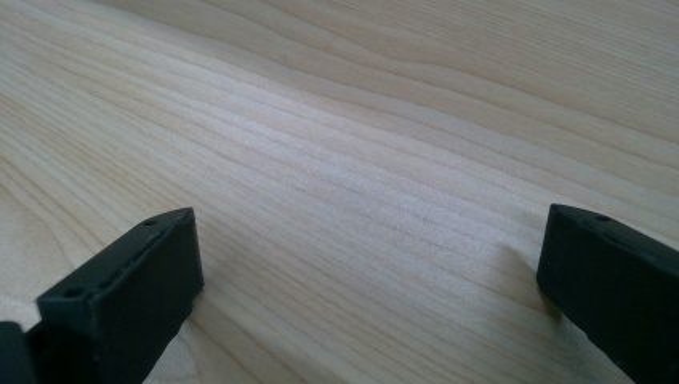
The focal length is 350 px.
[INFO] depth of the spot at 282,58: 135 mm.
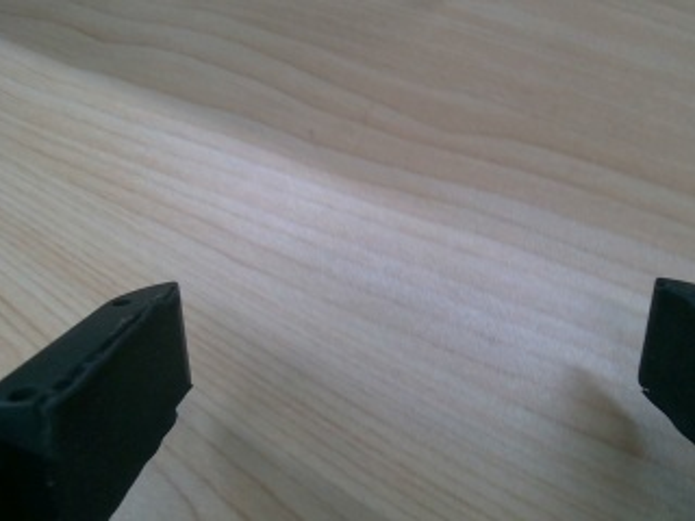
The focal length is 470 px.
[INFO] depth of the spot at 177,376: 81 mm.
